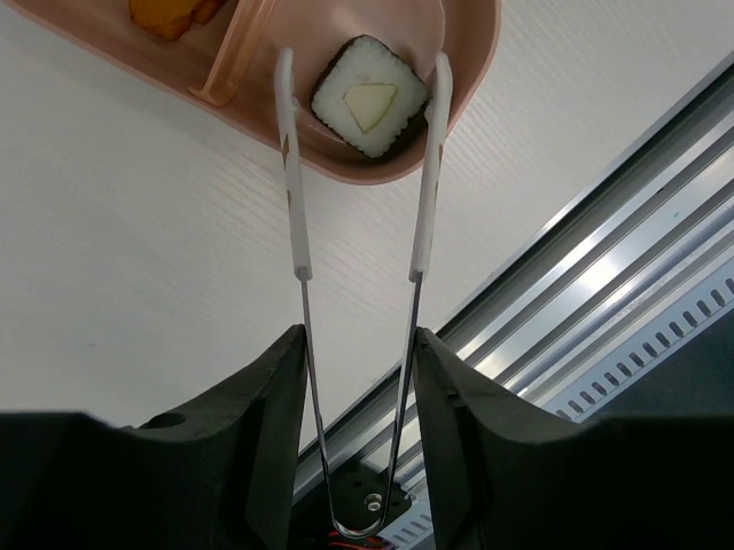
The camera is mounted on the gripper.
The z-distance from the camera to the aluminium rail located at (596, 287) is 28 centimetres.
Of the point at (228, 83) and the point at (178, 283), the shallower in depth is the point at (228, 83).
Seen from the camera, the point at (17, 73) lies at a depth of 19 centimetres.
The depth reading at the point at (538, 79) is 22 centimetres.
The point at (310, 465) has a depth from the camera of 33 centimetres.
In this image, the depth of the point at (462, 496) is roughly 8 centimetres.
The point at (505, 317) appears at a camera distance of 29 centimetres.
